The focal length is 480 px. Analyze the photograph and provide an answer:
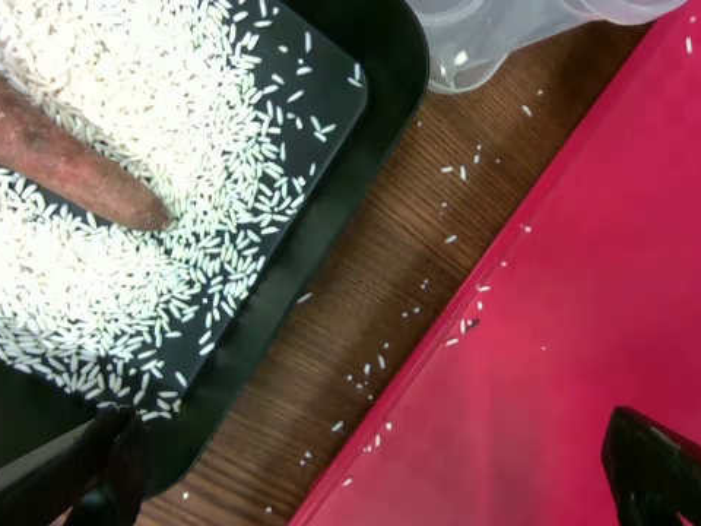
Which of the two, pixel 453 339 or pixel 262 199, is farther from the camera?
pixel 453 339

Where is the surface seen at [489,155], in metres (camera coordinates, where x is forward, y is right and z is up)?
(0.208, 0.062, 0.048)

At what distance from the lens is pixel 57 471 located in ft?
0.238

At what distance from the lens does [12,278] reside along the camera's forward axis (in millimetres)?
171

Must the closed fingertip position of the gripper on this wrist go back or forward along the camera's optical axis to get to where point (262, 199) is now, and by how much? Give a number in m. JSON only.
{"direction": "forward", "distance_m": 0.091}

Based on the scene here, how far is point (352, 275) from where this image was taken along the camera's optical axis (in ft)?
0.663

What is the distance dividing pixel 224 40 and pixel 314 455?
0.172 m

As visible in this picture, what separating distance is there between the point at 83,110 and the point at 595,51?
0.214 metres

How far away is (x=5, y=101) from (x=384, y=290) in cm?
14.5

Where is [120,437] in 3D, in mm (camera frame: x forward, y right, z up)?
(88, -42, -32)

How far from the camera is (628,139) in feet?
0.720

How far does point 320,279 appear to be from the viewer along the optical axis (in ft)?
0.655

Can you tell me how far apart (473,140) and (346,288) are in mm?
85

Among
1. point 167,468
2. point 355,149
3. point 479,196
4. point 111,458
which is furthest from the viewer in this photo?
point 479,196

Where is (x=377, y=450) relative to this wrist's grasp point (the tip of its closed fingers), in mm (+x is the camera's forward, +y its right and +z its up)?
(118, 8, -51)

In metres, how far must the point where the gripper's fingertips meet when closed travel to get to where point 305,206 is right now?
0.112

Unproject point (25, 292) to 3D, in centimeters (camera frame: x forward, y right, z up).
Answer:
(17.3, -11.4, -1.1)

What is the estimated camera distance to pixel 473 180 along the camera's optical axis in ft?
0.682

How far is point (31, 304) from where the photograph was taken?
17.4cm

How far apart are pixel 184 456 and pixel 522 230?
0.166 metres

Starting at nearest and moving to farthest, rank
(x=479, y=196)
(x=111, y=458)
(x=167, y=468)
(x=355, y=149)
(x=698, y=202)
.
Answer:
(x=111, y=458) → (x=167, y=468) → (x=355, y=149) → (x=479, y=196) → (x=698, y=202)

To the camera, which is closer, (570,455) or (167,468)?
(167,468)

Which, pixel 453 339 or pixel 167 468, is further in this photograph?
pixel 453 339

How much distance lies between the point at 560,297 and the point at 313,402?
126mm

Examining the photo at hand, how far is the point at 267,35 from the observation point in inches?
7.05

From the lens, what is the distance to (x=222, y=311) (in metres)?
0.190

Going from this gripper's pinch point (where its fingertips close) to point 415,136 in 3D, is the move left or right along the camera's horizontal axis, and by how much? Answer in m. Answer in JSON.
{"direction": "right", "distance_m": 0.023}
